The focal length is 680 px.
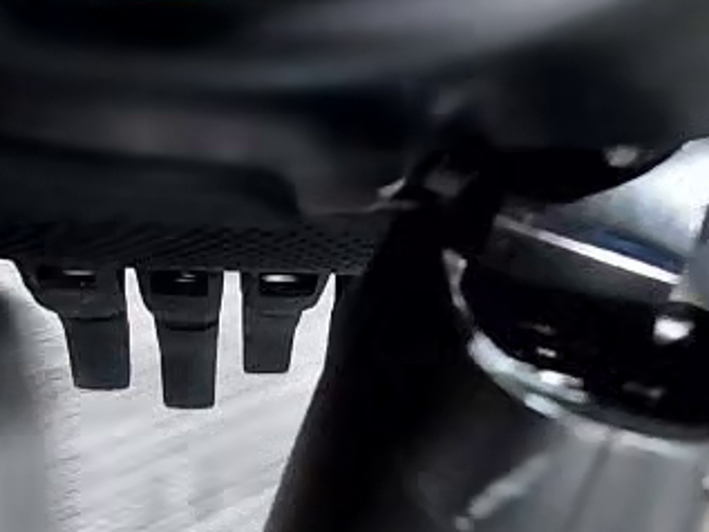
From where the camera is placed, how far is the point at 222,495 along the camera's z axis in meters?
0.621

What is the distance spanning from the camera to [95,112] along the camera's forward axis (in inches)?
2.19

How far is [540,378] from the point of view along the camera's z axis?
5.4 centimetres

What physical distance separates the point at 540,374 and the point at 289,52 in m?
0.031

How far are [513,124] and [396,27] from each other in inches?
0.53

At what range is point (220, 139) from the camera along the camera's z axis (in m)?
0.059

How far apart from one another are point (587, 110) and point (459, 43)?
0.043ft

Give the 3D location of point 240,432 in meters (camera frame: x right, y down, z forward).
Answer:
(-0.112, 0.163, 0.643)

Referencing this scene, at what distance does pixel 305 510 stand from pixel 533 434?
0.027 m

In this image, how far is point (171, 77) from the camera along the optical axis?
0.177ft

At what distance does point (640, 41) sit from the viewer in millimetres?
55

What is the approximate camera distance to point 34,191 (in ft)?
0.216

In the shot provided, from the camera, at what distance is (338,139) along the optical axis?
6.0 cm

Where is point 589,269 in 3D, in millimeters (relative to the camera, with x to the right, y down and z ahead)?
(20, 1, 61)

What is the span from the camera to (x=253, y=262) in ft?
0.310

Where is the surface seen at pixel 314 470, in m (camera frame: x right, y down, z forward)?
(-0.004, 0.021, 0.068)
